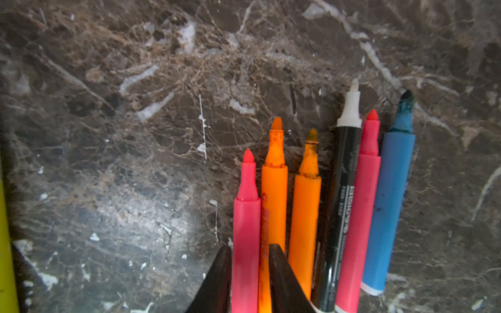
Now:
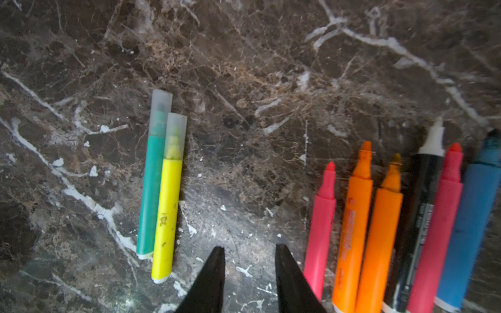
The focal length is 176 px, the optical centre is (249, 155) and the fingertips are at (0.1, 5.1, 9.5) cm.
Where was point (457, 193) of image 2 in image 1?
[376, 168]
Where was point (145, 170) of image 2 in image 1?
out of view
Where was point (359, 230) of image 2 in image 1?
[277, 232]
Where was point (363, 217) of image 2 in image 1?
[279, 215]
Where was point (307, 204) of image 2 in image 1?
[216, 208]
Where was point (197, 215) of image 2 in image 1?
[53, 257]
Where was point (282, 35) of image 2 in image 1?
out of view
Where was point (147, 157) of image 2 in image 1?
out of view
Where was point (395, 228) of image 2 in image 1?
[316, 222]
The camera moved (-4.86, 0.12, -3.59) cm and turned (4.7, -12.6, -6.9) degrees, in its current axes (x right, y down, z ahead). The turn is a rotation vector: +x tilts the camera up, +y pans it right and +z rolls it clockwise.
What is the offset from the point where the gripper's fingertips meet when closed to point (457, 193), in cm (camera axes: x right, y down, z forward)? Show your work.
In image 1: (376, 168)
Lens distortion: small, but non-square pixels can throw off triangulation
Estimated depth: about 12.0 cm
Right of the camera: about 14.3 cm
Down from the camera: about 2.4 cm
Offset = (right, down, depth) - fingertips = (14.3, 2.4, 12.0) - (0.1, 5.1, 9.5) = (14.2, -2.7, 2.5) cm
Would the fingertips close on that exact spot? no
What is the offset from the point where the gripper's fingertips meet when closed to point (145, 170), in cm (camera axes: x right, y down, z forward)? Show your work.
In image 1: out of view, so can't triangulate
Estimated depth: about 14.7 cm
Right of the camera = (x - centre x) * depth / focal length = (145 - 249) * 14.7 / 176 = -8.7 cm
Down from the camera = (y - centre y) * depth / focal length = (170 - 155) * 14.7 / 176 = 1.3 cm
Offset = (right, down, depth) - fingertips = (-8.7, 1.3, 14.7) - (0.1, 5.1, 9.5) = (-8.8, -3.8, 5.2) cm
Would the fingertips close on that exact spot? no
